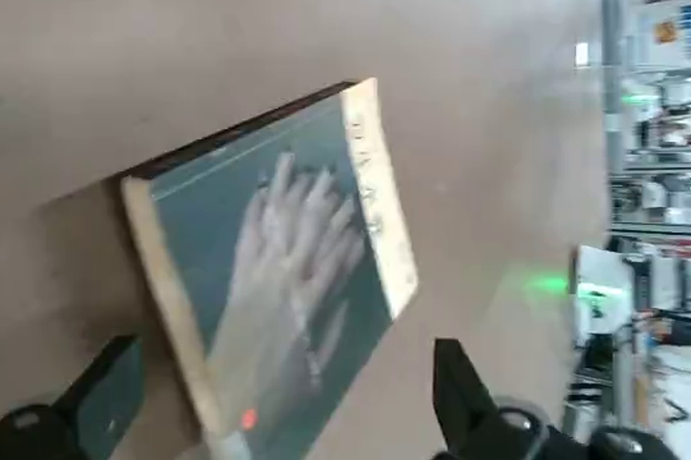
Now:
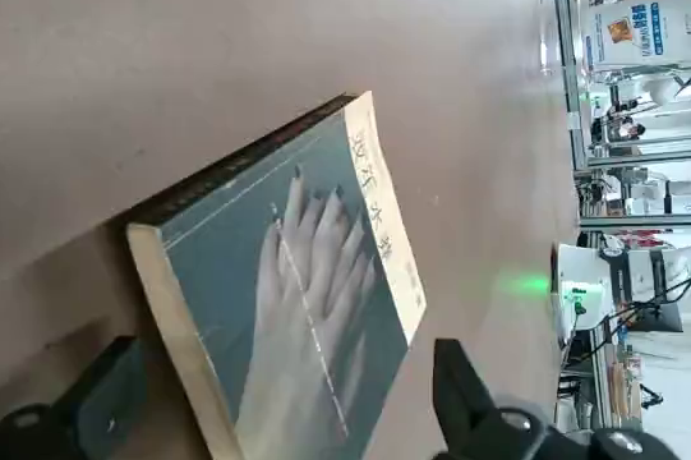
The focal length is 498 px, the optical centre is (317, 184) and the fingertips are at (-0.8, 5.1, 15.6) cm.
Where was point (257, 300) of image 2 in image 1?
[237, 253]
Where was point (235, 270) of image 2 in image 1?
[218, 225]
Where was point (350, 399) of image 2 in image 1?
[327, 356]
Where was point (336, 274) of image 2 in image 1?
[322, 242]
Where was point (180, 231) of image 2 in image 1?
[170, 186]
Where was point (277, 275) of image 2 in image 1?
[259, 235]
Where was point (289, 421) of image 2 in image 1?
[261, 366]
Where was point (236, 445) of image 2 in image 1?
[208, 378]
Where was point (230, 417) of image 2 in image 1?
[203, 353]
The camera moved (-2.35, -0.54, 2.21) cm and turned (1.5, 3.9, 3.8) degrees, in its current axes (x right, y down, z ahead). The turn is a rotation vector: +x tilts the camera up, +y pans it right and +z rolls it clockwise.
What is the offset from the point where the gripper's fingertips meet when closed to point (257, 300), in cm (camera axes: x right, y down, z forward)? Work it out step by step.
Match in image 1: (237, 253)
Lens distortion: small
Corrected for the turn = (237, 253) rotated by (-1.5, -3.9, -3.8) degrees = (207, 274)
Shift in x = 207 − 257 = -50 px
Pixels from centre = 207 − 317 = -110 px
Depth = (focal length × move right − pixels from centre × move ahead) ÷ shift = (498 × (-2.35) − (-110) × 2.21) ÷ (-50) = (-1170.3 − (-243.1)) ÷ (-50) = -927.2 ÷ (-50) = 18.5 cm
Right of the camera = (x − centre x) × depth ÷ focal length = (257 − 317) × 18.5 ÷ 498 = -2.2 cm
Down from the camera = (y − centre y) × depth ÷ focal length = (300 − 184) × 18.5 ÷ 498 = 4.3 cm
From the fingertips = (right, down, depth) − fingertips = (-2.2, 4.3, 18.5) − (-0.8, 5.1, 15.6) = (-1.4, -0.8, 2.9) cm
Between the fingers? no
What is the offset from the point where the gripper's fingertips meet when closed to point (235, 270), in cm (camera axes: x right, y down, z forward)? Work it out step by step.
Match in image 1: (218, 225)
Lens distortion: small
Corrected for the turn = (218, 225) rotated by (-1.5, -3.9, -3.8) degrees = (185, 247)
Shift in x = 185 − 235 = -50 px
Pixels from centre = 185 − 317 = -132 px
Depth = (focal length × move right − pixels from centre × move ahead) ÷ shift = (498 × (-2.35) − (-132) × 2.21) ÷ (-50) = (-1170.3 − (-291.72)) ÷ (-50) = -878.58 ÷ (-50) = 17.6 cm
Right of the camera = (x − centre x) × depth ÷ focal length = (235 − 317) × 17.6 ÷ 498 = -2.9 cm
Down from the camera = (y − centre y) × depth ÷ focal length = (270 − 184) × 17.6 ÷ 498 = 3.0 cm
From the fingertips = (right, down, depth) − fingertips = (-2.9, 3.0, 17.6) − (-0.8, 5.1, 15.6) = (-2.1, -2.1, 2.0) cm
Between the fingers? no
